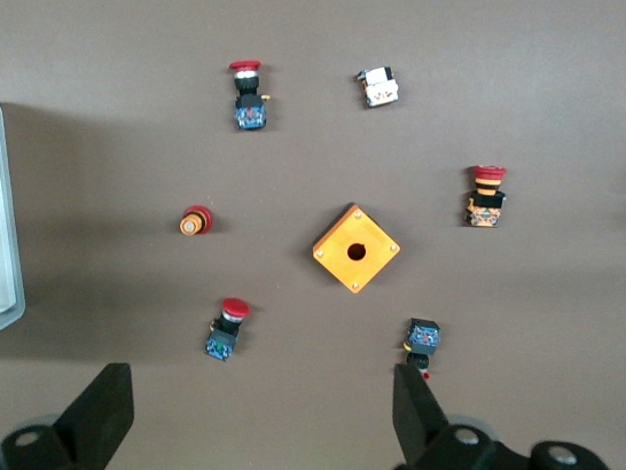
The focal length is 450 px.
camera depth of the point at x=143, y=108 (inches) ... 21.5
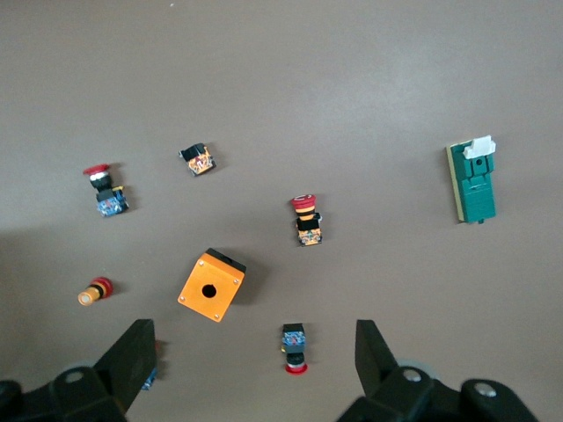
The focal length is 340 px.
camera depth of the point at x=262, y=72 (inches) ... 20.1
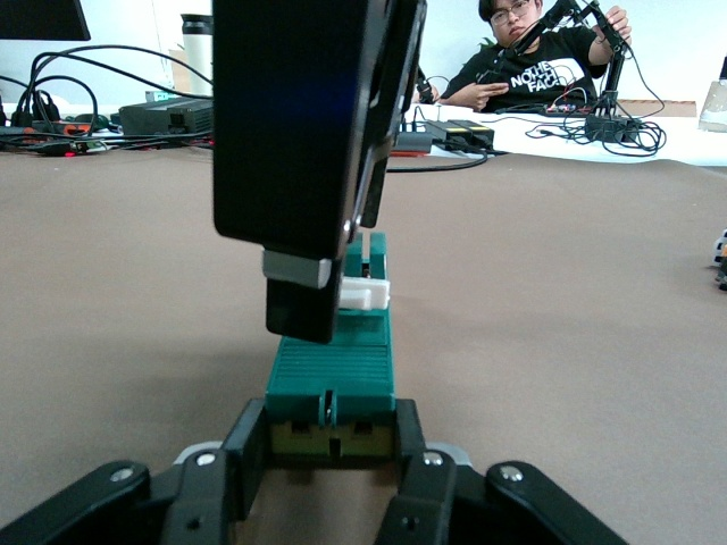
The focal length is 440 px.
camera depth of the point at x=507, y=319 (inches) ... 9.4
